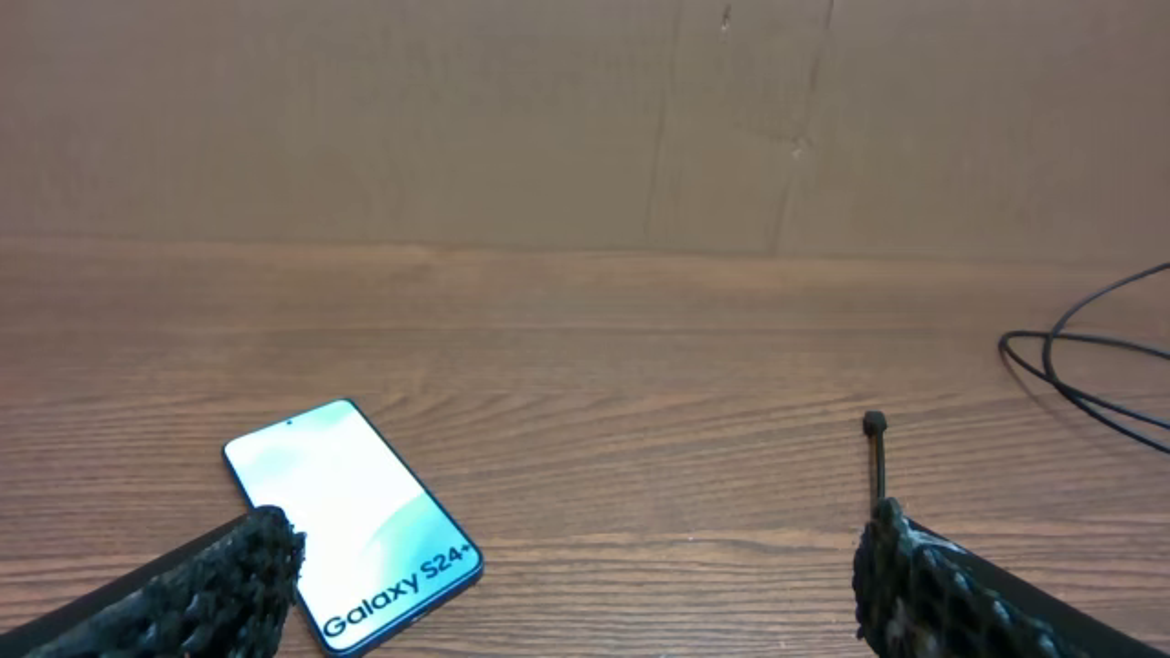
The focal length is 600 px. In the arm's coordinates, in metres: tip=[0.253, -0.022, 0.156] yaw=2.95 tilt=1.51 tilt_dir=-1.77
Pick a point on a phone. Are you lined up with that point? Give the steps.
Phone: pixel (392, 554)
Spot straight below the gripper: below the picture
Offset right in the picture ≈ -0.076 m
Offset up in the picture ≈ 0.122 m
Picture right, in the arm's axes = (cos(yaw), sin(yaw)) = (cos(2.95), sin(2.95)) = (-0.982, 0.190)
Picture up, in the arm's axes = (-sin(yaw), cos(yaw)) = (-0.190, -0.982)
Move = offset right × picture right + offset up × picture up = -0.076 × (-0.982, 0.190) + 0.122 × (-0.190, -0.982) = (0.051, -0.134) m
Target = tip + move = (0.253, -0.022) + (0.051, -0.134) = (0.304, -0.156) m
Distance to move = √(0.051² + (-0.134)²) = 0.143 m
Lined up (within 0.02 m)? 0.143 ≥ 0.02, so no
